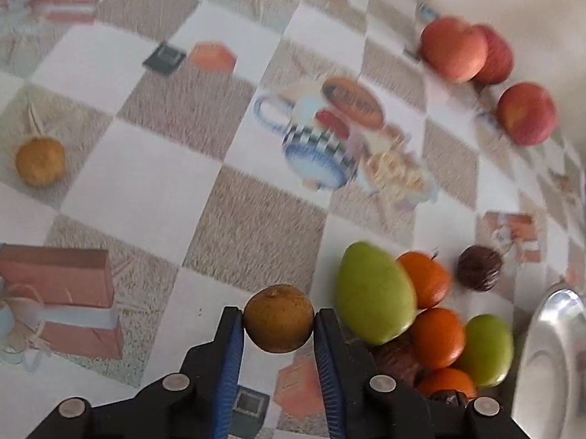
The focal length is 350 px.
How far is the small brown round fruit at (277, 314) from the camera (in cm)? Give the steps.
Physical size ≈ 2.5 cm
Opposite edges: (264, 288), (295, 350)
Apparent size = sqrt((295 - 264)^2 + (350 - 288)^2) = 69 px
Depth = focal length * physical size / apparent size = 350 * 2.5 / 69 = 12.7 cm
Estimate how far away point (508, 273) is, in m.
0.254
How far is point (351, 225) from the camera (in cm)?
20.4
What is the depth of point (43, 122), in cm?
15.2
